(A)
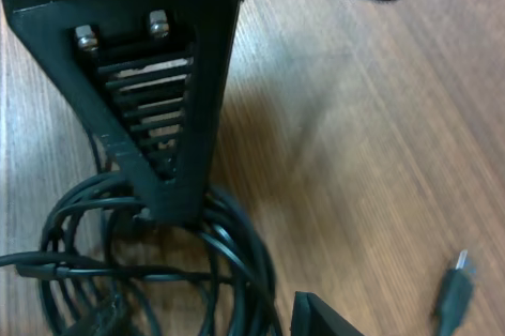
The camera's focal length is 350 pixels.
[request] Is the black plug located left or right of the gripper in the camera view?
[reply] right
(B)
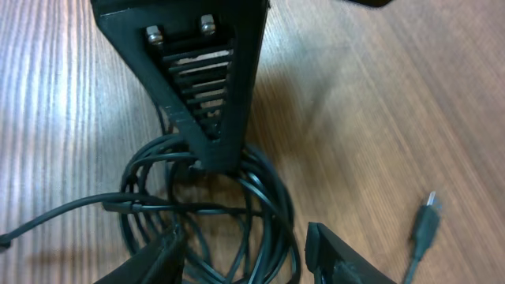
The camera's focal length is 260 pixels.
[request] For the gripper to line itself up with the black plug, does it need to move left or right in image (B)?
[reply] right
